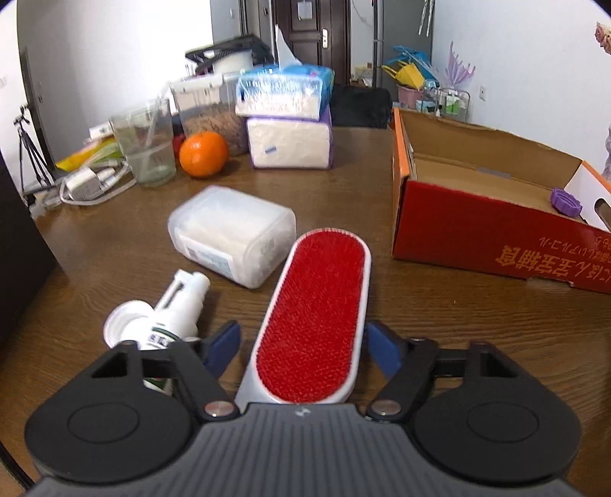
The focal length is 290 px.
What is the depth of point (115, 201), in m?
0.32
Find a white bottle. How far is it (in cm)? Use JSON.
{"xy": [172, 317], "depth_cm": 15.4}
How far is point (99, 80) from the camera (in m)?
2.04
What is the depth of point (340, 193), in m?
0.30
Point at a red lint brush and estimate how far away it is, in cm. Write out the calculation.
Pixel: (315, 325)
Endpoints: (267, 310), (362, 344)
Size in the image = √((362 - 267)² + (344 - 310)²) = 101 px
Actual size ≈ 5.5 cm
Depth = focal length × actual size / size in the image = 290 × 5.5 / 101 = 15.8 cm
